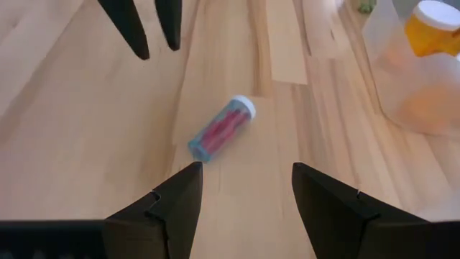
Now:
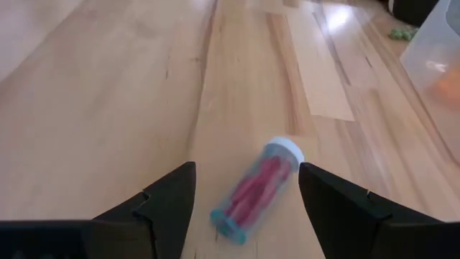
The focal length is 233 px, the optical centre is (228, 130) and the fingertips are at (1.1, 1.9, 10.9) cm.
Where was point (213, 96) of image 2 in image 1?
[195, 67]
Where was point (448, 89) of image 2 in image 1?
[392, 57]
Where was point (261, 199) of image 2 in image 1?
[222, 136]
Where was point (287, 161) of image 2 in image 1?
[243, 112]
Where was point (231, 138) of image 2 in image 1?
[207, 97]
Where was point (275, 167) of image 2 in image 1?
[234, 116]
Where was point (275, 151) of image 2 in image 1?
[236, 105]
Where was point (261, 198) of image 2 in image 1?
[222, 135]
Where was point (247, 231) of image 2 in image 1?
[213, 155]
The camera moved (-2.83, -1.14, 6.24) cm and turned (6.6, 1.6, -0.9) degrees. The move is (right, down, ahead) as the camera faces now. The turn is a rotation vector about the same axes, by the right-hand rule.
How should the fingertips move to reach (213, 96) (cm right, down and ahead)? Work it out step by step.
Match in image 1: (195, 67)
Lens distortion: small
With the camera's turn undone = (195, 67) rotated by (-6.6, -1.6, 0.9) degrees = (190, 94)
Disparity in x = 190 - 213 = -23 px
Pixels from centre = 190 - 228 = -38 px
Depth = (focal length * move right - pixels from centre * move ahead) / disparity = (233 * (-2.83) - (-38) * 6.24) / (-23) = (-659.39 - (-237.12)) / (-23) = -422.27 / (-23) = 18.4 cm
Right of the camera = (x - centre x) * depth / focal length = (213 - 228) * 18.4 / 233 = -1.2 cm
Down from the camera = (y - centre y) * depth / focal length = (96 - 130) * 18.4 / 233 = -2.7 cm
Offset = (right, down, depth) - fingertips = (-1.2, -2.7, 18.4) - (1.1, 1.9, 10.9) = (-2.3, -4.6, 7.5) cm
Between the fingers? no
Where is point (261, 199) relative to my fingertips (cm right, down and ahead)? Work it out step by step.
Match in image 1: (222, 136)
Lens distortion: small
With the camera's turn undone = (222, 136) rotated by (-6.6, -1.6, 0.9) degrees = (215, 163)
Disparity in x = 215 - 261 = -46 px
Pixels from centre = 215 - 228 = -13 px
Depth = (focal length * move right - pixels from centre * move ahead) / disparity = (233 * (-2.83) - (-13) * 6.24) / (-46) = (-659.39 - (-81.12)) / (-46) = -578.27 / (-46) = 12.6 cm
Right of the camera = (x - centre x) * depth / focal length = (261 - 228) * 12.6 / 233 = 1.8 cm
Down from the camera = (y - centre y) * depth / focal length = (199 - 130) * 12.6 / 233 = 3.7 cm
Offset = (right, down, depth) - fingertips = (1.8, 3.7, 12.6) - (1.1, 1.9, 10.9) = (0.7, 1.8, 1.7) cm
Between the fingers? no
